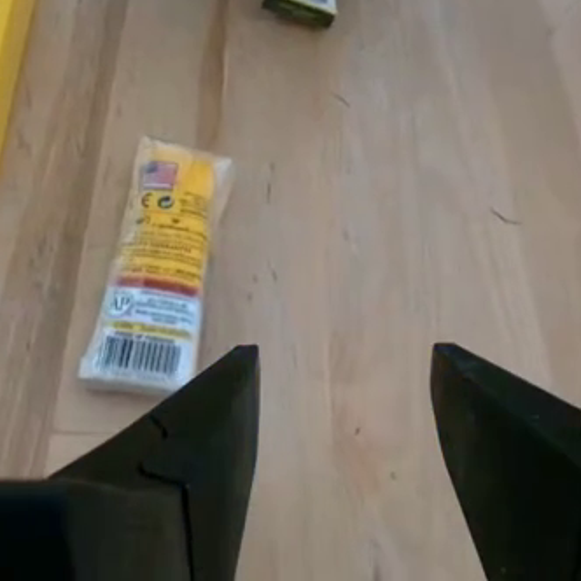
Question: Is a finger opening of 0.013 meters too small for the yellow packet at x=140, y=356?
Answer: yes

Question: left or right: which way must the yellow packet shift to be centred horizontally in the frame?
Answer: right

